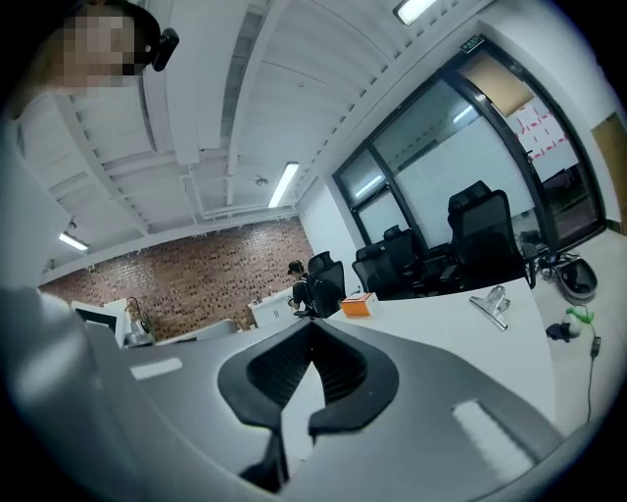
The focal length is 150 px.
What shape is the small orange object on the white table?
It is a rectangular box shape.

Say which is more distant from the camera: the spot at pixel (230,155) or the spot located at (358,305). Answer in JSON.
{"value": "spot at pixel (230,155)"}

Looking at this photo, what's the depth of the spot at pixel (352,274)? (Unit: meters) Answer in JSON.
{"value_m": 2.70}

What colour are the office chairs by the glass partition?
Black

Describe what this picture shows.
A fisheye view from a gripper shows an office with a white table holding an orange box and a metal clip, black chairs by a glass partition, a brick wall at the back, and people in the room.

